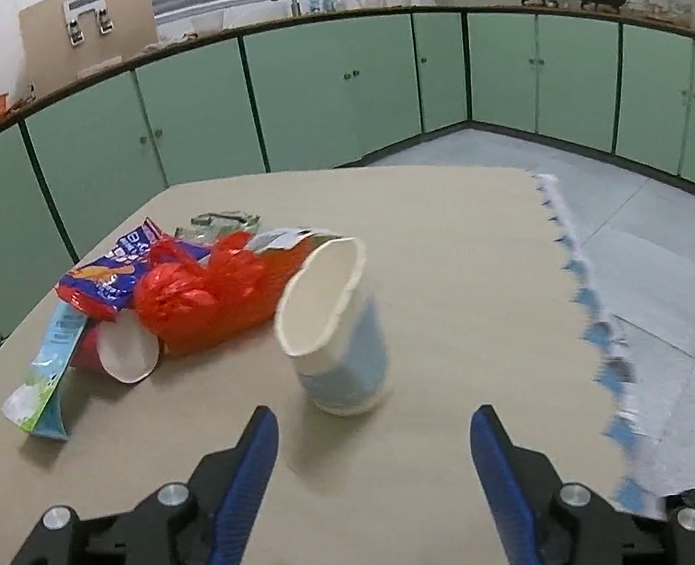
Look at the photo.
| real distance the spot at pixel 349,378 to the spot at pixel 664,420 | 81.9 cm |
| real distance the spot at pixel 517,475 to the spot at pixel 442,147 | 220.8 cm |
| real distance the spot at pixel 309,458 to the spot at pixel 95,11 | 176.7 cm |
